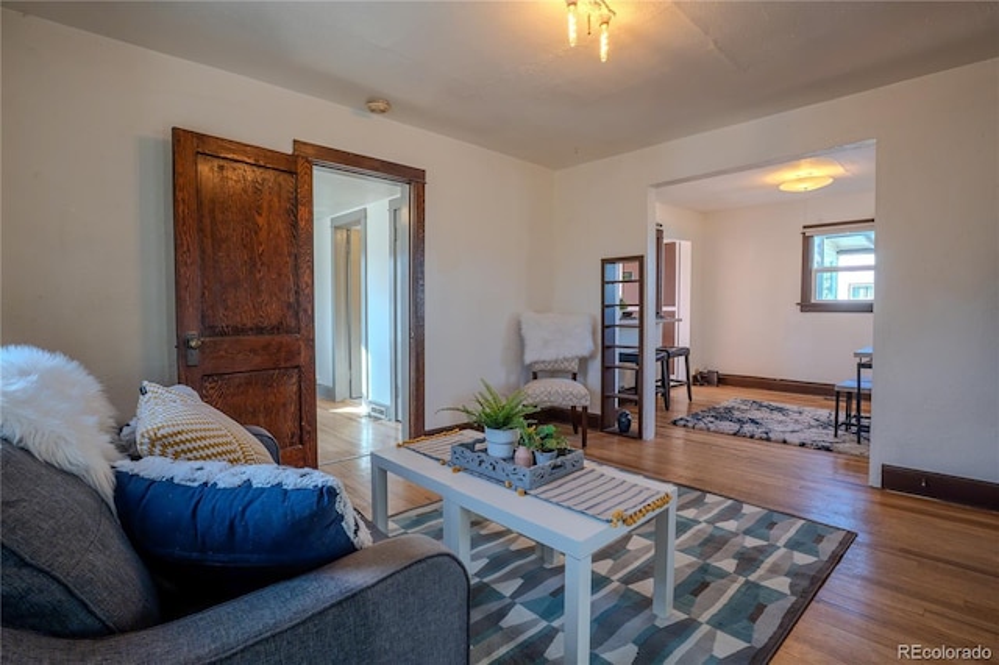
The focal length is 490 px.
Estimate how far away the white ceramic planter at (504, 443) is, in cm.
185.2
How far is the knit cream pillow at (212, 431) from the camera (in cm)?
119.1
